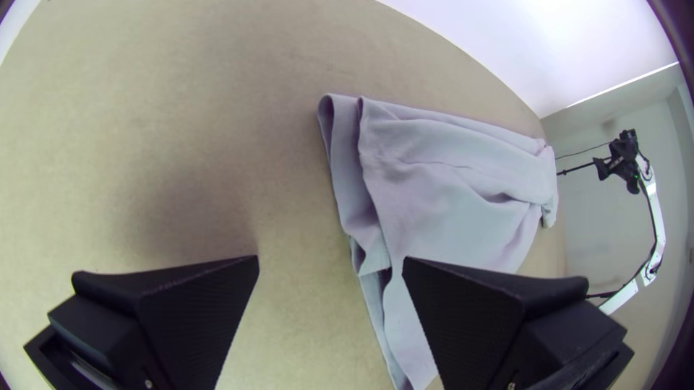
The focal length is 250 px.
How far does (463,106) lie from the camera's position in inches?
10.38

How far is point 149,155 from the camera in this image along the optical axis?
0.10 meters

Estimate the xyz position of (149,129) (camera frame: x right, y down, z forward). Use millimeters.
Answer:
(-92, -35, 99)

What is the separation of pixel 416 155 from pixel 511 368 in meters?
0.14

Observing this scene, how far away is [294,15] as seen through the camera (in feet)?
0.52

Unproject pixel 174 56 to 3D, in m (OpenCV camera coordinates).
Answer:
(-0.093, -0.084, 0.108)

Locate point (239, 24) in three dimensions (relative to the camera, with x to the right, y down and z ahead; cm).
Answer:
(-6.3, -12.0, 13.3)

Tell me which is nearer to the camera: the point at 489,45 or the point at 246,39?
the point at 246,39

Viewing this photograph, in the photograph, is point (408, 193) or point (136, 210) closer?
point (136, 210)

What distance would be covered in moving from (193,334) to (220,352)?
2.1 cm

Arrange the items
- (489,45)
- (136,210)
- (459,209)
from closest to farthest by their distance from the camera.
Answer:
(136,210) < (459,209) < (489,45)

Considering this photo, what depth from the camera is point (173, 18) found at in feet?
0.36

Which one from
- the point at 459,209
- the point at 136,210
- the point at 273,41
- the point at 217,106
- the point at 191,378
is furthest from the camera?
the point at 459,209

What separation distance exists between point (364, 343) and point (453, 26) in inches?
17.52

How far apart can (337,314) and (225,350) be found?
0.07m

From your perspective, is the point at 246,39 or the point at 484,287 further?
the point at 246,39

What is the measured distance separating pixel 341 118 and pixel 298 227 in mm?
66

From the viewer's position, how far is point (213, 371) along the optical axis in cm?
6.3

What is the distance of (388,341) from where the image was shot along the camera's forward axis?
0.14 m

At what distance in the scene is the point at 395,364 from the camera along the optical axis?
14.0cm

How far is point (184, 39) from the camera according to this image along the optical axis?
11.2 centimetres

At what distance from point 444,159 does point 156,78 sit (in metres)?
0.20

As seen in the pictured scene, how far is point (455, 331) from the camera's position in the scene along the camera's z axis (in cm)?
6.4
